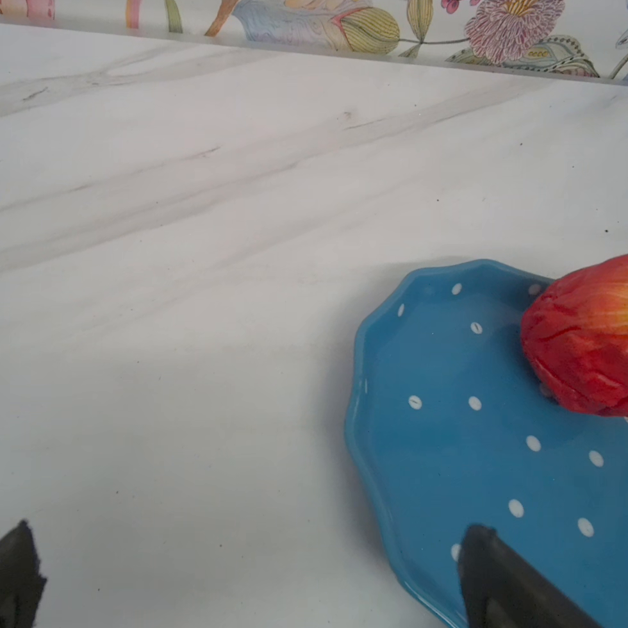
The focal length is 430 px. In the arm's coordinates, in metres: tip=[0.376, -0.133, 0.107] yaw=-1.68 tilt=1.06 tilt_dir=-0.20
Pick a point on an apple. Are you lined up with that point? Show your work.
Apple: pixel (621, 329)
Where the gripper would land, going straight down: (215, 577)
Gap right in the image ≈ 0.159 m
Gap up in the image ≈ 0.081 m
Image right, in the arm's axes = (cos(yaw), sin(yaw)) = (cos(-1.68), sin(-1.68)) = (-0.109, -0.994)
Image up, in the arm's axes = (-sin(yaw), cos(yaw)) = (0.994, -0.109)
Move = gap right × image right + gap up × image up = 0.159 × (-0.109, -0.994) + 0.081 × (0.994, -0.109) = (0.063, -0.167) m
Target = tip + move = (0.376, -0.133) + (0.063, -0.167) = (0.439, -0.300) m
Distance to move = √(0.063² + (-0.167)²) = 0.178 m
Lined up (within 0.02 m)? 0.178 ≥ 0.02, so no
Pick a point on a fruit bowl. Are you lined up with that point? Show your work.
Fruit bowl: pixel (617, 500)
Where the gripper would land, going straight down: (215, 577)
Gap right in the image ≈ 0.190 m
Gap up in the image ≈ 0.030 m
Image right, in the arm's axes = (cos(yaw), sin(yaw)) = (cos(-1.68), sin(-1.68)) = (-0.109, -0.994)
Image up, in the arm's axes = (-sin(yaw), cos(yaw)) = (0.994, -0.109)
Move = gap right × image right + gap up × image up = 0.190 × (-0.109, -0.994) + 0.030 × (0.994, -0.109) = (0.009, -0.192) m
Target = tip + move = (0.376, -0.133) + (0.009, -0.192) = (0.385, -0.325) m
Distance to move = √(0.009² + (-0.192)²) = 0.192 m
Lined up (within 0.02 m)? 0.192 ≥ 0.02, so no
